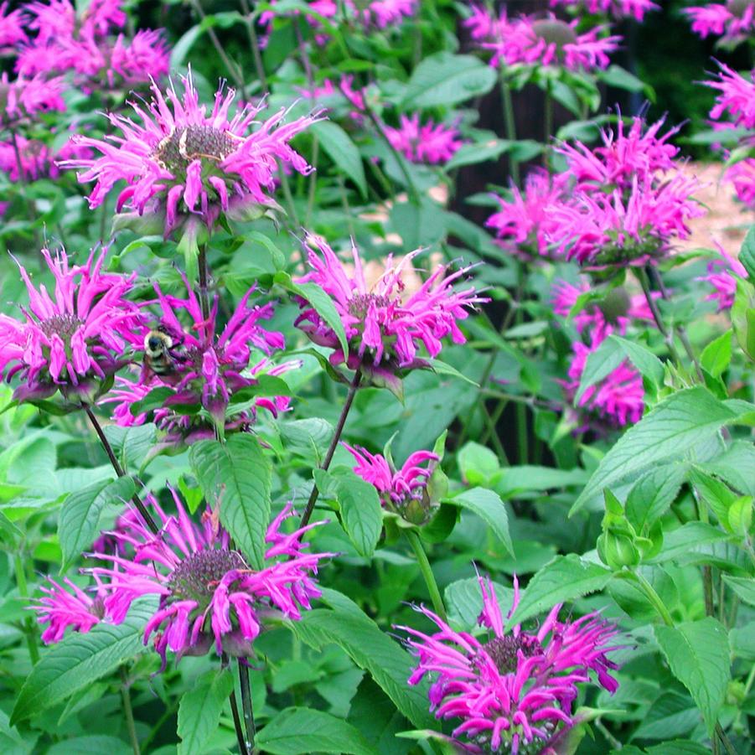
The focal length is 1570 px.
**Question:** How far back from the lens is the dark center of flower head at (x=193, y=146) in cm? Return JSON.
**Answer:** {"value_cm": 43.2}

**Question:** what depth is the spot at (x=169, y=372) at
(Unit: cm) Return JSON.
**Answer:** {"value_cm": 42.5}

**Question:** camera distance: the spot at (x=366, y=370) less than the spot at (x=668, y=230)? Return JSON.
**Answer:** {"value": true}

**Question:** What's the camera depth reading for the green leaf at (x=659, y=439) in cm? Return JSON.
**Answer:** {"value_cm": 41.1}

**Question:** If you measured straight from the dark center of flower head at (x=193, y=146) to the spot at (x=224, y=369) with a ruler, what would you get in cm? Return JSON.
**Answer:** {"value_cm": 6.2}

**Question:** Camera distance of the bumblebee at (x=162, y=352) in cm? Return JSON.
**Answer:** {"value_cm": 42.4}

